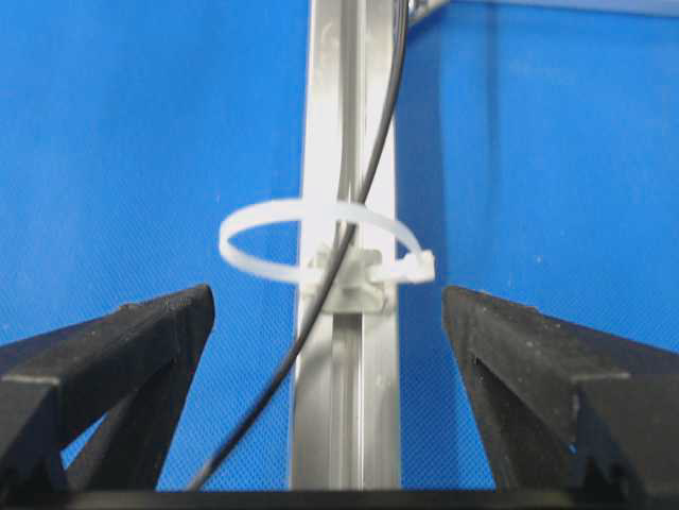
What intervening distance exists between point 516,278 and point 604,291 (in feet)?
0.100

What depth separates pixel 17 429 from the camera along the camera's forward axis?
8.3 cm

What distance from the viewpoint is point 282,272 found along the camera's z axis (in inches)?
7.26

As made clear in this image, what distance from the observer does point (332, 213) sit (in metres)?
0.147

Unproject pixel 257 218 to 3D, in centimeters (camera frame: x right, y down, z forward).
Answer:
(-1.7, -1.0, 14.8)

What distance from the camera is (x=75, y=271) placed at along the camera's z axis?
22.0 cm

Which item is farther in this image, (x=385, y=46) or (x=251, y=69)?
(x=251, y=69)

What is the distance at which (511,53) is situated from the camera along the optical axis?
27.4 cm

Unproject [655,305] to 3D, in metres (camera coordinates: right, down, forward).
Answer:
(0.108, 0.014, 0.233)

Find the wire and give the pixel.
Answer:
(371,159)

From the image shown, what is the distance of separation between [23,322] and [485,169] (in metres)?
0.164

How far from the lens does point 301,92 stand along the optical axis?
0.843 ft

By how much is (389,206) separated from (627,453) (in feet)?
0.441

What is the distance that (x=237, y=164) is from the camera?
24.2 cm

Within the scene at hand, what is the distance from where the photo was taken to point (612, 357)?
0.339ft

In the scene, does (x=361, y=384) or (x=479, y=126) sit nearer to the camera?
(x=361, y=384)

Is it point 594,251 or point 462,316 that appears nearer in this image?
point 462,316

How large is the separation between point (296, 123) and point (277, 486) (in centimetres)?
12.6
